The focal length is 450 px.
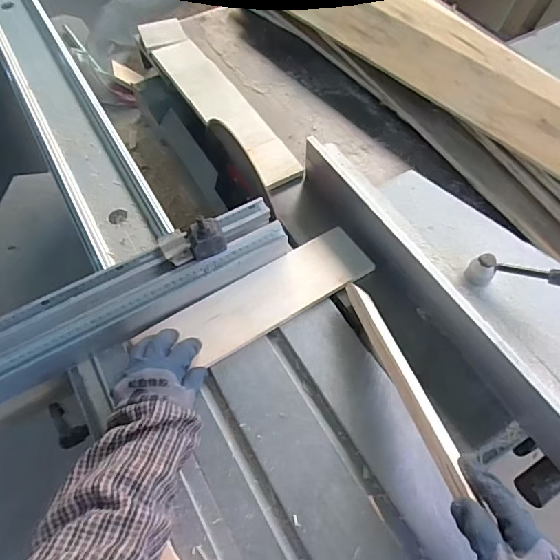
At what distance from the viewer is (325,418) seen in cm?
56.0

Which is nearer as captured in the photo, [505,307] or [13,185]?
[505,307]

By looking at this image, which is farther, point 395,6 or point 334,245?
point 395,6

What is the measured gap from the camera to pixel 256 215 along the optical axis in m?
0.643

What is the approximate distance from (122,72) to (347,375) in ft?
3.178

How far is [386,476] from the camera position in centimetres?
51.2

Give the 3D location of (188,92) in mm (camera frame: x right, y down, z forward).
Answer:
(-177, -365, 868)

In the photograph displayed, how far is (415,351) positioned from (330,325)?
0.382ft

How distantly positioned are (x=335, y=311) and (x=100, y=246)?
17.62 inches

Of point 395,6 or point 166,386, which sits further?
point 395,6

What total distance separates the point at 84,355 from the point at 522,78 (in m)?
0.793

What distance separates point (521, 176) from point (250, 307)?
45.7 cm

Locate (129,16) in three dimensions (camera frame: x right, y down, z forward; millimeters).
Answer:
(-419, -736, 1245)

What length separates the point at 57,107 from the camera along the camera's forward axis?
1.046 m

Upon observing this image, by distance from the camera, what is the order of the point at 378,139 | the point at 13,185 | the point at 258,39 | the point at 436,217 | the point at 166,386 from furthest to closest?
the point at 13,185 → the point at 258,39 → the point at 378,139 → the point at 436,217 → the point at 166,386

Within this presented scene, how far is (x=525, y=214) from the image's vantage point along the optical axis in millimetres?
670

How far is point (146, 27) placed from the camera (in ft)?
3.276

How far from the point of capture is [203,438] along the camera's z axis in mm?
534

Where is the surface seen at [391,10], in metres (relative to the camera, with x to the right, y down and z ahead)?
(0.208, -0.505, 0.837)

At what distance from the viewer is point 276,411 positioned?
552 millimetres

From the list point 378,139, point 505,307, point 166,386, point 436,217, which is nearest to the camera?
point 166,386

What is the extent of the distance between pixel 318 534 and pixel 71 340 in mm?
371

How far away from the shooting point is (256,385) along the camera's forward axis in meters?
0.570
